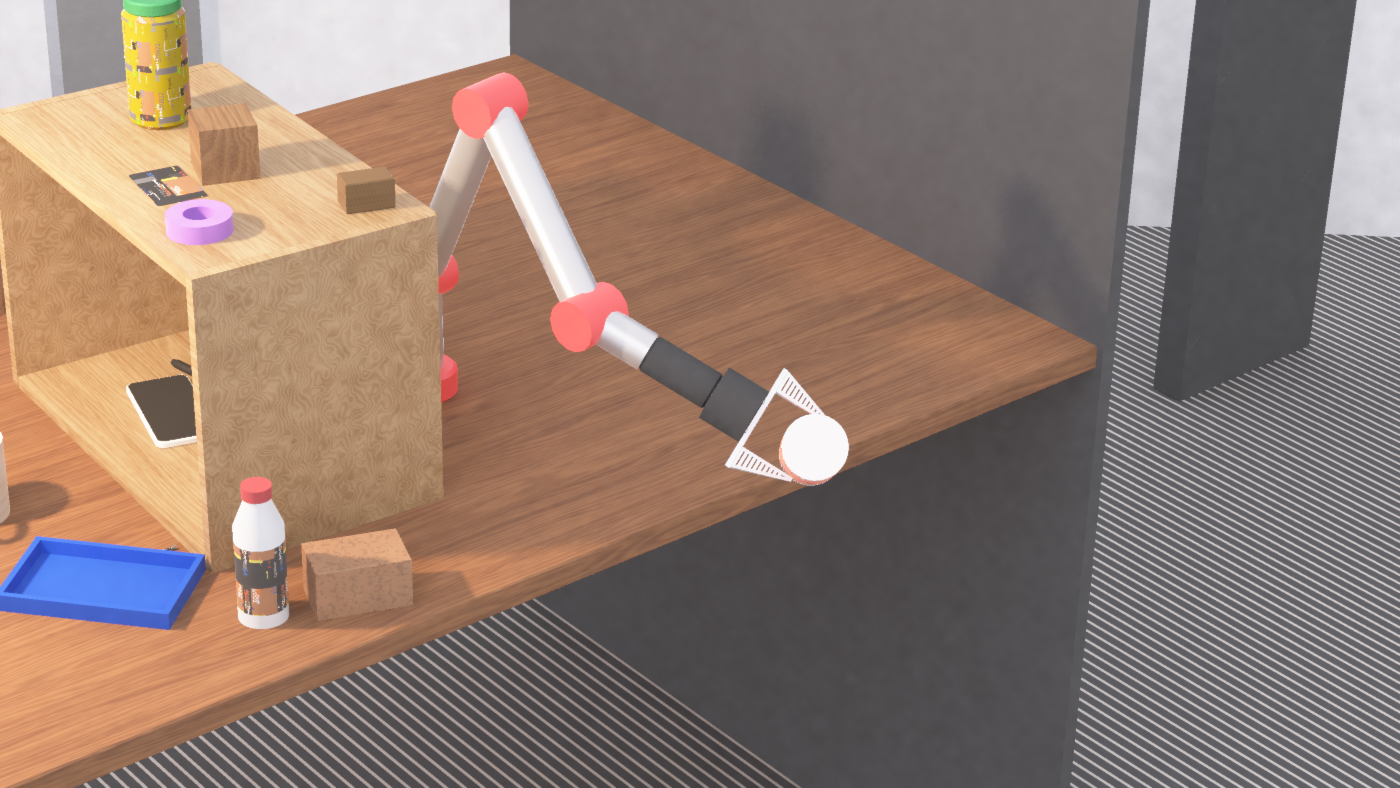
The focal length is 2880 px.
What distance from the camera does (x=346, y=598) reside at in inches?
111.59

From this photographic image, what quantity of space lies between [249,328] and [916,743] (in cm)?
141.6

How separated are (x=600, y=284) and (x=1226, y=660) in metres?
1.857

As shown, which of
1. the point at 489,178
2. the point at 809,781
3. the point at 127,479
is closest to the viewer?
the point at 127,479

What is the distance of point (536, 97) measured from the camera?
13.205ft

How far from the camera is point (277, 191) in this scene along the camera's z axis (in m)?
2.936

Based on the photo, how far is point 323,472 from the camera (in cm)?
294.2

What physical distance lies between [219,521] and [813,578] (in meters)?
1.265

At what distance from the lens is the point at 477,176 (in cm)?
306.8

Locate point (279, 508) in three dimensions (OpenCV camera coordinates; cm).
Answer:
(-42.8, 11.6, 292.7)

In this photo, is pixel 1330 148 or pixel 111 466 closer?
pixel 111 466

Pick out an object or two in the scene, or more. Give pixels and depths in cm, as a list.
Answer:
- phone (166, 409): 316.4 cm
- box (357, 574): 282.6 cm

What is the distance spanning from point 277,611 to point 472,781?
136.8cm

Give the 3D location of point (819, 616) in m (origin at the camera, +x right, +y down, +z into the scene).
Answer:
(0.166, 0.308, 3.988)

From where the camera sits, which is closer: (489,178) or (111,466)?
(111,466)

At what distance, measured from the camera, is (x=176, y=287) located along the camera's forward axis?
331.6 centimetres

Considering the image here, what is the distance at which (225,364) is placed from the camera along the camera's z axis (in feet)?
9.237

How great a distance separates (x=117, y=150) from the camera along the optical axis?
9.902 feet
